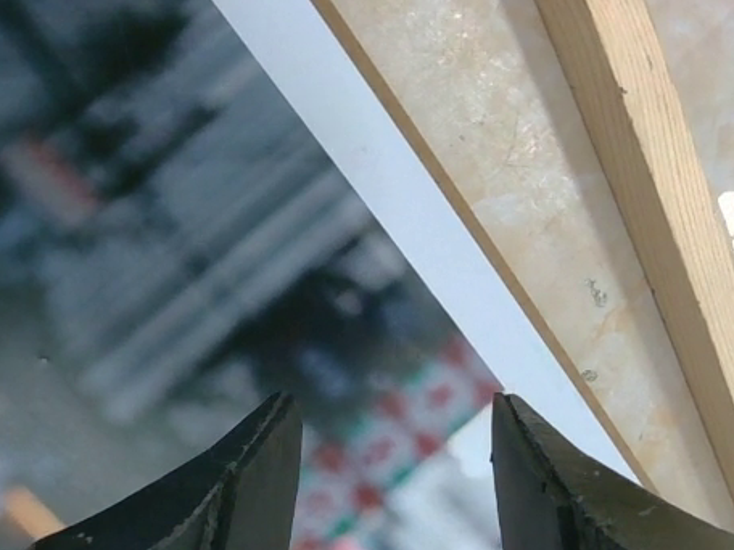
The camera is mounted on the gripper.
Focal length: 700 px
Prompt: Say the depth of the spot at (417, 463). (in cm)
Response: About 19.0 cm.

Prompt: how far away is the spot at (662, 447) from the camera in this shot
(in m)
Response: About 0.219 m.

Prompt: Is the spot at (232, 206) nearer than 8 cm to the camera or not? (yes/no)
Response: No.

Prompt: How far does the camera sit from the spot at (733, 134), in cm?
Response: About 19.9 cm.

